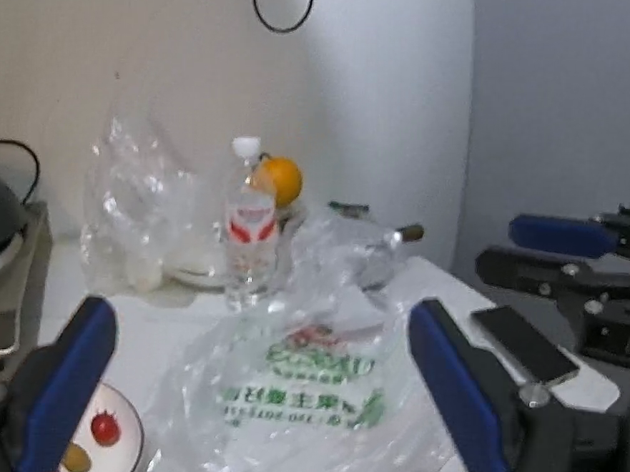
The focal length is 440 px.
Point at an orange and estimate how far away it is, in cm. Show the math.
Pixel: (292, 182)
Endpoints: (272, 157), (294, 199)
Apparent span = sqrt((294 - 272)^2 + (199 - 157)^2) = 47 px
True span: about 8.3 cm
Distance = focal length * true span / apparent span = 440 * 8.3 / 47 = 77.7 cm
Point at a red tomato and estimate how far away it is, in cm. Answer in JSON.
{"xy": [105, 430], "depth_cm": 31.6}
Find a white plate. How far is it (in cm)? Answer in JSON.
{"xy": [117, 462], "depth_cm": 29.9}
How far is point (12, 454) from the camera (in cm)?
6.1
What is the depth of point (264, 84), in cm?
82.3
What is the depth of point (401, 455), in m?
0.31
